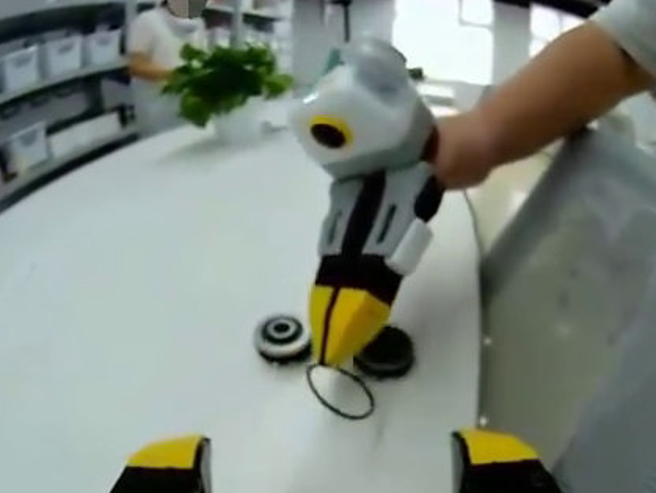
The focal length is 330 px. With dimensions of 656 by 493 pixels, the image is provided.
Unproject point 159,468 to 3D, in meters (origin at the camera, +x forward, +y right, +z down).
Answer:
(0.068, -0.047, 0.059)

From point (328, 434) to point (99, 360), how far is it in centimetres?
20.1

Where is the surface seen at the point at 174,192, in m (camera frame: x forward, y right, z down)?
(0.559, -0.276, -0.104)

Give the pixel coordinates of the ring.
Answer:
(339, 388)

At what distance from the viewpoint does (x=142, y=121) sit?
187.2cm

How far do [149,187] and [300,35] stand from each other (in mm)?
4409

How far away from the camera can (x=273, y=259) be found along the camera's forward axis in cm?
35.1

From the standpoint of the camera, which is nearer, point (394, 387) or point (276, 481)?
point (276, 481)

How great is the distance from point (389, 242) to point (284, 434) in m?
0.13

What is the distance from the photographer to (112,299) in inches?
11.65

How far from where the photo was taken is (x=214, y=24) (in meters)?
2.78

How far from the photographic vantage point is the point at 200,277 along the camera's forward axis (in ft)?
1.07

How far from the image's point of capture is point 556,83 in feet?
0.69

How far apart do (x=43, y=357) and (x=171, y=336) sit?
0.14m

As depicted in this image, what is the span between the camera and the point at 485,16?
3543mm

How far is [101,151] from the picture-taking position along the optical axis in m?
2.22

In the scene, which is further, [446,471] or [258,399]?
[258,399]

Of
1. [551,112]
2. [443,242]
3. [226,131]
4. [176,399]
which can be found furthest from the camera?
[226,131]
